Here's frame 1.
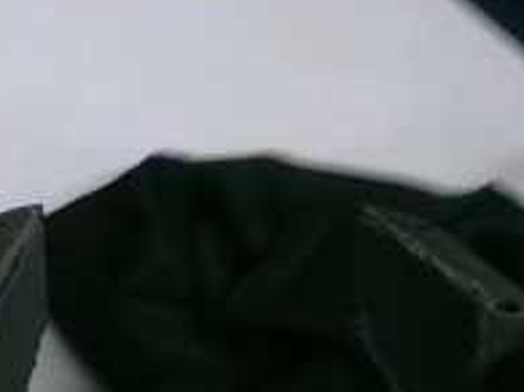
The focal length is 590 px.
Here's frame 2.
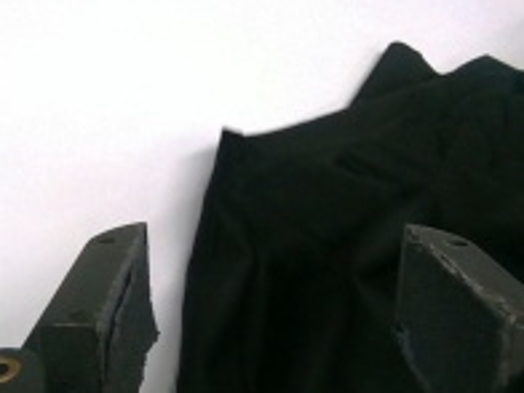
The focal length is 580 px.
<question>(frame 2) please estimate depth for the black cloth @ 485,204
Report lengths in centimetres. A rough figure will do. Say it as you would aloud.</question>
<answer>twenty-six centimetres</answer>
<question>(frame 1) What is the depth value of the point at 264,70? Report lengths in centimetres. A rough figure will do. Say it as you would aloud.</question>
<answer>thirty-three centimetres</answer>
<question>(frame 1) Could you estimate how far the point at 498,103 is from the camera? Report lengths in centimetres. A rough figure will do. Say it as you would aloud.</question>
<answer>forty-five centimetres</answer>
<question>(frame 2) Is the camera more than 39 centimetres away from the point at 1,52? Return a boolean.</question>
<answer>false</answer>
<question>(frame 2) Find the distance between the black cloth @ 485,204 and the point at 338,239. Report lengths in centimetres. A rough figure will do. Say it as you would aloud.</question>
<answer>eight centimetres</answer>
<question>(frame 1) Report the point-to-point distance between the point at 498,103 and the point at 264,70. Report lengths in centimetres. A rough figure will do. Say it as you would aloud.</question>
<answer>twenty centimetres</answer>
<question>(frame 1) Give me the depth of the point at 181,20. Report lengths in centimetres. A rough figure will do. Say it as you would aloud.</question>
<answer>thirty-two centimetres</answer>
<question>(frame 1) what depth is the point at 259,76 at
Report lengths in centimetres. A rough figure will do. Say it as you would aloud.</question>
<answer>thirty-two centimetres</answer>
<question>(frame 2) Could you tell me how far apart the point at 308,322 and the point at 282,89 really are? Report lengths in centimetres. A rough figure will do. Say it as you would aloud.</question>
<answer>twelve centimetres</answer>
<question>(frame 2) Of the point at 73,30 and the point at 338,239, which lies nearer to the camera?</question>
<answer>the point at 338,239</answer>
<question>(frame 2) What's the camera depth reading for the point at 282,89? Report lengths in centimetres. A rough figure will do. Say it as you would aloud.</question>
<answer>twenty-eight centimetres</answer>
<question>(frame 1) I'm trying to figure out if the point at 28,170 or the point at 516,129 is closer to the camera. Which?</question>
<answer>the point at 28,170</answer>
